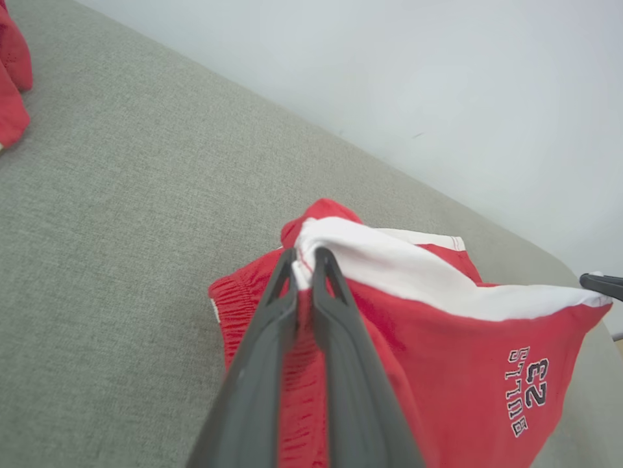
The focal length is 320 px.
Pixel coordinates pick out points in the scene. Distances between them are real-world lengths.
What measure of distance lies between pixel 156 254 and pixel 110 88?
0.15 metres

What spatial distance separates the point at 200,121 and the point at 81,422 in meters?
0.22

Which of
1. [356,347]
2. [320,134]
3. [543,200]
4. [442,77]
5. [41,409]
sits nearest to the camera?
[356,347]

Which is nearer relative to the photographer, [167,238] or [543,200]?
[167,238]

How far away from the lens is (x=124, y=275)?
0.546ft

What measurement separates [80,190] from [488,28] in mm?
518

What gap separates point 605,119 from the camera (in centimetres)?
52.2

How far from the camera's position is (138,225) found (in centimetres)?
18.5

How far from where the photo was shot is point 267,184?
258mm

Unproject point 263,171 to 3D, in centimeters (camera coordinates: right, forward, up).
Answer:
(-4.1, 26.5, 5.2)

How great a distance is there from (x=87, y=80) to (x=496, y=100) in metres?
0.55

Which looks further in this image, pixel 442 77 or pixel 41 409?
pixel 442 77

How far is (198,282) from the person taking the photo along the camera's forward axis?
18.4cm

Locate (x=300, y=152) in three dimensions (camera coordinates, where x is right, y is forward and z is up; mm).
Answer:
(-11, 317, 82)

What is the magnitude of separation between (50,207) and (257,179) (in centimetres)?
13.7

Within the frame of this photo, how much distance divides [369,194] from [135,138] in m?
0.22

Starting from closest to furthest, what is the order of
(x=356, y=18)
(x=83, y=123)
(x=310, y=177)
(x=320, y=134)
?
(x=83, y=123) → (x=310, y=177) → (x=320, y=134) → (x=356, y=18)

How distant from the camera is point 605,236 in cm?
73.6

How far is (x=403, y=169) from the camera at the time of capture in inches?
24.10

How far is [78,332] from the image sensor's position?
14.5cm

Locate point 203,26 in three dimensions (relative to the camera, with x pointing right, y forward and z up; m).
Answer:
(-0.151, 0.427, 0.289)

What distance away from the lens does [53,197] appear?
0.554 ft

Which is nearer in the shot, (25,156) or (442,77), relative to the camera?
(25,156)
